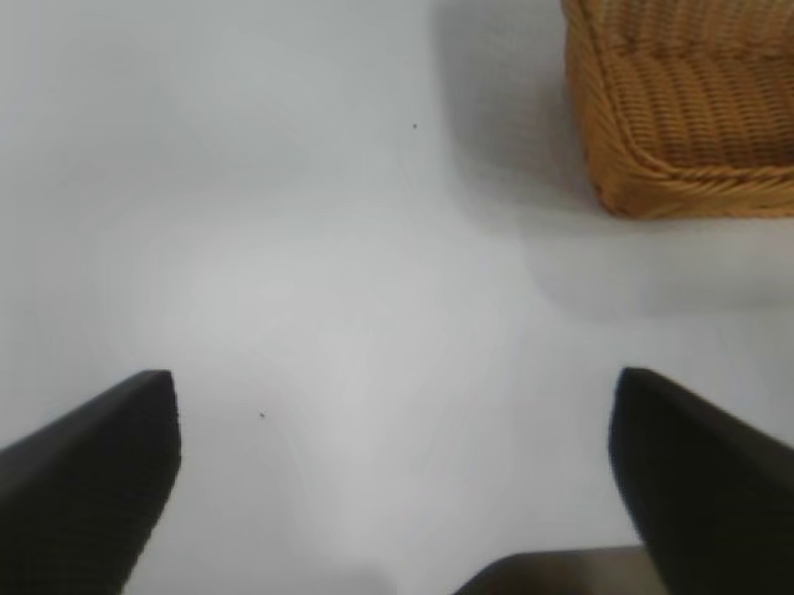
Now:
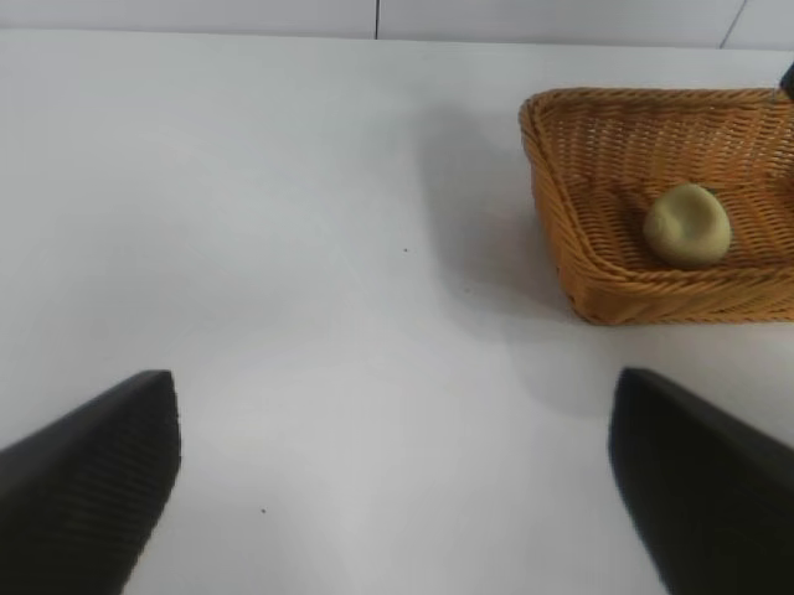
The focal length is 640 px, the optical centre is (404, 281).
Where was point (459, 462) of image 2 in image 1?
[466, 367]
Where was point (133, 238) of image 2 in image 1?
[103, 104]
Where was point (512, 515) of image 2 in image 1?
[519, 422]
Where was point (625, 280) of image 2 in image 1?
[667, 178]
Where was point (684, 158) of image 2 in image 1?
[743, 17]
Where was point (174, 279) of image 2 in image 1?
[153, 155]
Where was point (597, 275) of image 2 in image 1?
[635, 172]
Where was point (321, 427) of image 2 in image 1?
[320, 327]
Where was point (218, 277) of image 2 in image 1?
[203, 153]
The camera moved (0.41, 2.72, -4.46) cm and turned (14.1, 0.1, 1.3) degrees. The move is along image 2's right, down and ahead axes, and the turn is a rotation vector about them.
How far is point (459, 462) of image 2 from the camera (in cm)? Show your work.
In image 1: (466, 367)
Lens distortion: small
Corrected for the turn = (466, 367) rotated by (-14.1, -0.1, -1.3) degrees = (473, 535)
Shift in y = 535 - 462 = 73 px
Pixels from centre = 535 - 281 = 254 px
Depth = (focal length · move down - pixels from centre · move ahead) / shift = (640 · 2.72 - 254 · (-4.46)) / 73 = (1740.8 - (-1132.84)) / 73 = 2873.64 / 73 = 39.4 cm
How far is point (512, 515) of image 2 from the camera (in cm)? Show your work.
In image 1: (519, 422)
Lens distortion: small
Corrected for the turn = (519, 422) rotated by (-14.1, -0.1, -1.3) degrees = (534, 597)
Shift in y = 597 - 515 = 82 px
Pixels from centre = 597 - 281 = 316 px
Depth = (focal length · move down - pixels from centre · move ahead) / shift = (640 · 2.72 - 316 · (-4.46)) / 82 = (1740.8 - (-1409.36)) / 82 = 3150.16 / 82 = 38.4 cm
